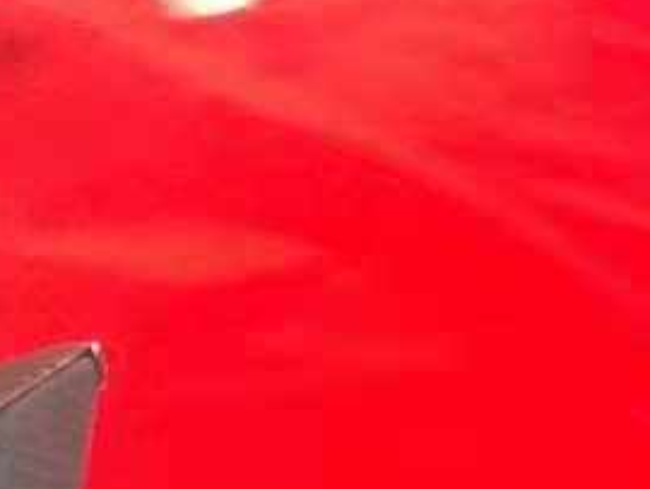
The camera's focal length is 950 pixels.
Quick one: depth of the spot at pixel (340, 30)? The image puts the spot at pixel (340, 30) at a depth of 297 millimetres.
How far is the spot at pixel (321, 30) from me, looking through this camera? The scene depth at the spot at pixel (321, 30) is 296 millimetres.
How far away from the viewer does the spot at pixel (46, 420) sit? Seen from the camera, the spot at pixel (46, 420) lies at a depth of 84 millimetres.
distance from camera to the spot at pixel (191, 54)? From the viewpoint of this photo, the spot at pixel (191, 54) is 277 millimetres away.
